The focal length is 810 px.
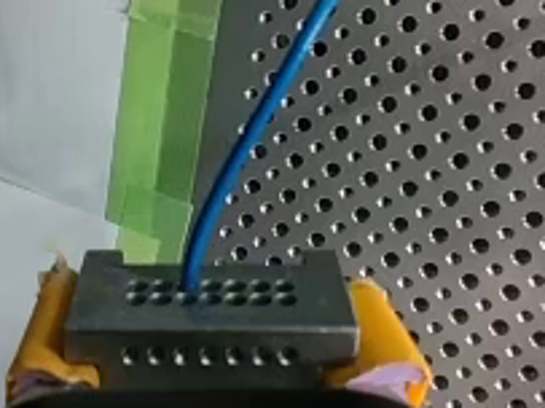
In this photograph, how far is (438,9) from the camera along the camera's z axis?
0.395 meters

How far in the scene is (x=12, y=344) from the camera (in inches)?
20.39

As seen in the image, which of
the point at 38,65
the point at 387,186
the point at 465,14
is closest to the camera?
the point at 465,14

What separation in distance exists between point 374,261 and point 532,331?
0.280ft

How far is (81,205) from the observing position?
1.542ft

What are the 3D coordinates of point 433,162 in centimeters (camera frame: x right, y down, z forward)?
(8.1, -2.1, 41.5)

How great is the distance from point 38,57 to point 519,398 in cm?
32.0

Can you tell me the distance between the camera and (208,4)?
41.9 centimetres

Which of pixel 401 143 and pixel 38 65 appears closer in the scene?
pixel 401 143

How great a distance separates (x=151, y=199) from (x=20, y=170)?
0.285 feet

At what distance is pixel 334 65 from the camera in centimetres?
41.3

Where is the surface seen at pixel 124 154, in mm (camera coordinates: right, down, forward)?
(-84, -28, 453)

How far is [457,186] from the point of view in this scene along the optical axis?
0.416 m

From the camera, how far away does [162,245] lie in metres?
0.464

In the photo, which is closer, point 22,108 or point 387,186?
point 387,186

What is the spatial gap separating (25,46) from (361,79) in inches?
7.56

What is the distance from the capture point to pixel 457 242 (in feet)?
1.390

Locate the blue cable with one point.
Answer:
(272, 95)
